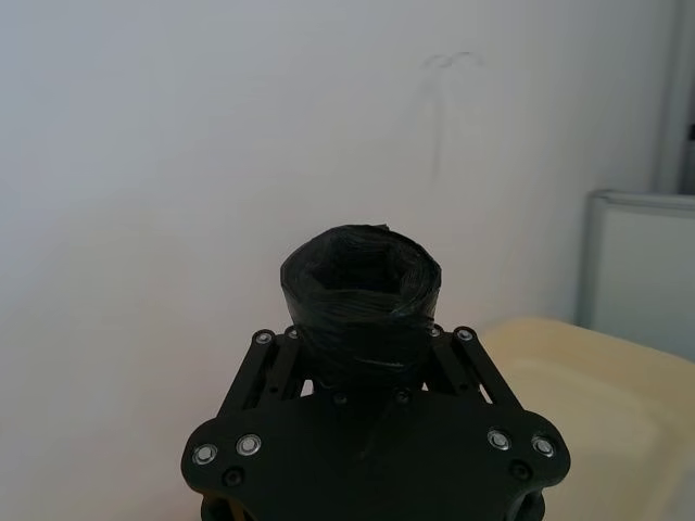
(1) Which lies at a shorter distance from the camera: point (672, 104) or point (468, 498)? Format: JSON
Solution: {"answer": "point (468, 498)"}
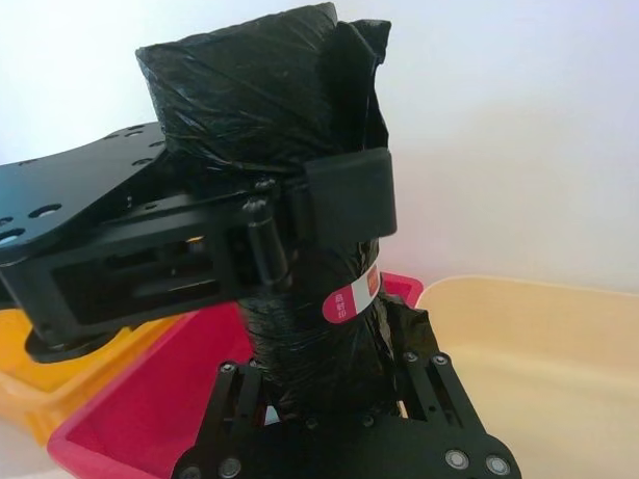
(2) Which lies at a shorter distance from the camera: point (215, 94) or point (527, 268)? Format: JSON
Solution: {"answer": "point (215, 94)"}
